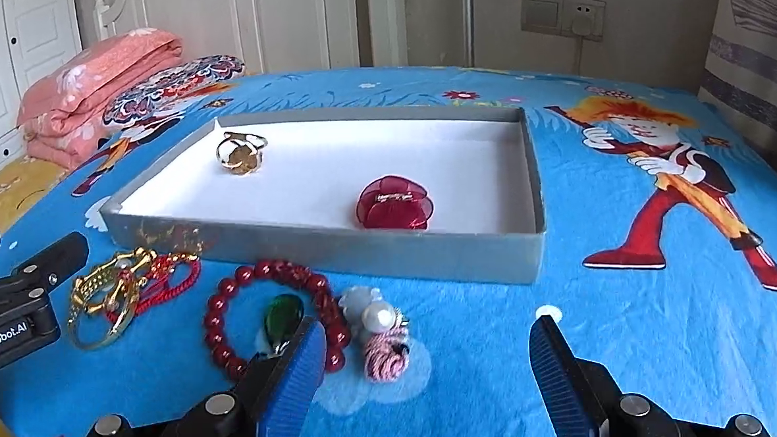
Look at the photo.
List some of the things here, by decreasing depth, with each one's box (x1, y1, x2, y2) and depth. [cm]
1. gold ring: [216, 132, 268, 175], 31.0 cm
2. shallow white box: [101, 107, 545, 283], 29.9 cm
3. dark red hair clip: [356, 175, 434, 230], 22.5 cm
4. red bead bracelet: [203, 260, 351, 381], 20.4 cm
5. red cord bracelet: [105, 254, 201, 324], 20.0 cm
6. green pendant: [264, 294, 304, 352], 18.6 cm
7. gold bracelet: [67, 247, 157, 350], 18.4 cm
8. pink hair tie: [364, 326, 409, 382], 15.6 cm

